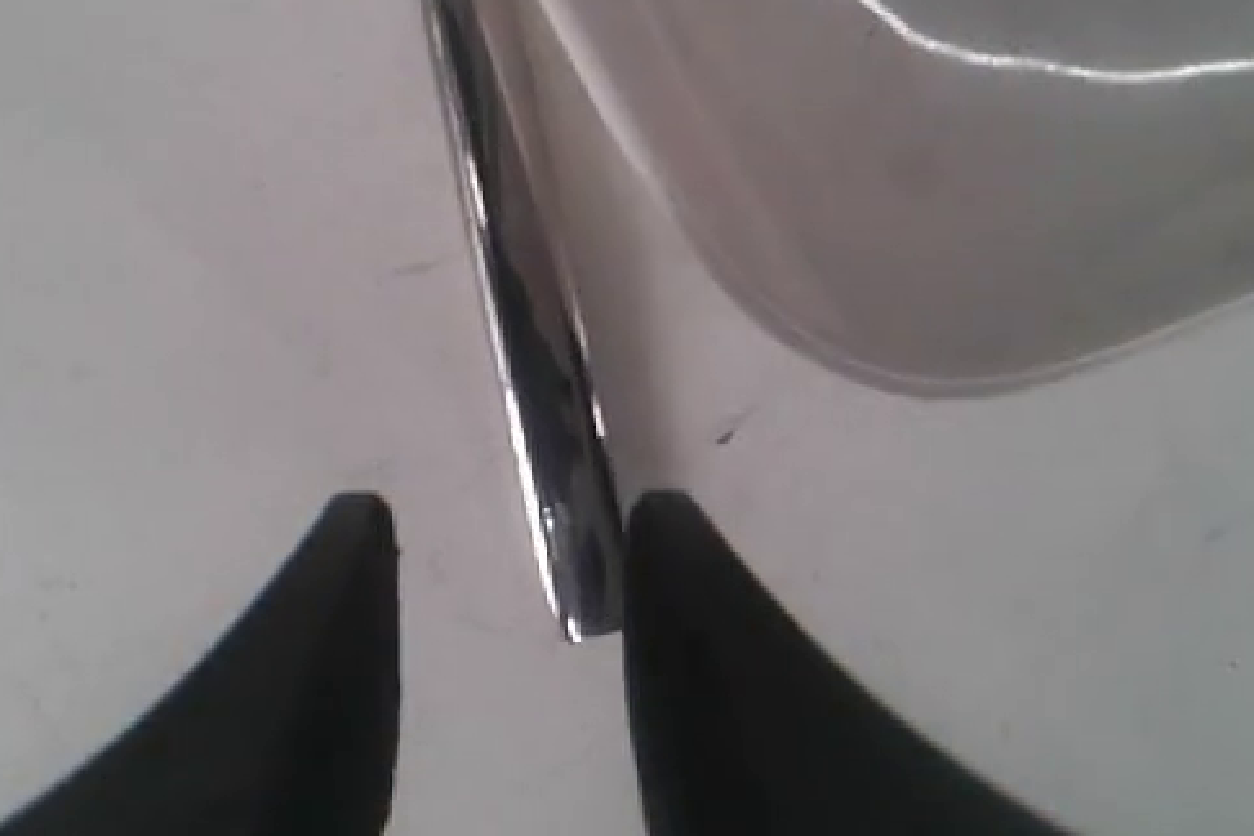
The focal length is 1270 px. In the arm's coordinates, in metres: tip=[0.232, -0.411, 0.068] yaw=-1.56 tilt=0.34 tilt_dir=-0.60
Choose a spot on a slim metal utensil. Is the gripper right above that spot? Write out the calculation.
Slim metal utensil: pixel (512, 279)
Where the gripper would land: (456, 496)
Error right in the image: about 0.006 m
Error up in the image: about 0.026 m
Image right, in the arm's axes = (cos(yaw), sin(yaw)) = (cos(-1.56), sin(-1.56)) = (0.011, -1.000)
Image up, in the arm's axes = (-sin(yaw), cos(yaw)) = (1.000, 0.011)
Move = error right * image right + error up * image up = 0.006 * (0.011, -1.000) + 0.026 * (1.000, 0.011) = (0.026, -0.006) m
New position = tip + move = (0.232, -0.411) + (0.026, -0.006) = (0.258, -0.417) m
Distance to move = sqrt(0.026^2 + (-0.006)^2) = 0.027 m
Lined up (within 0.02 m)? 0.027 >= 0.02, so no
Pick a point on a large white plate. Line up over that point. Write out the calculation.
Large white plate: pixel (912, 24)
Where the gripper would land: (456, 496)
Error right in the image: about 0.054 m
Error up in the image: about 0.055 m
Image right, in the arm's axes = (cos(yaw), sin(yaw)) = (cos(-1.56), sin(-1.56)) = (0.011, -1.000)
Image up, in the arm's axes = (-sin(yaw), cos(yaw)) = (1.000, 0.011)
Move = error right * image right + error up * image up = 0.054 * (0.011, -1.000) + 0.055 * (1.000, 0.011) = (0.056, -0.053) m
New position = tip + move = (0.232, -0.411) + (0.056, -0.053) = (0.288, -0.464) m
Distance to move = sqrt(0.056^2 + (-0.053)^2) = 0.077 m
Lined up before moving (within 0.02 m)? 0.077 >= 0.02, so no
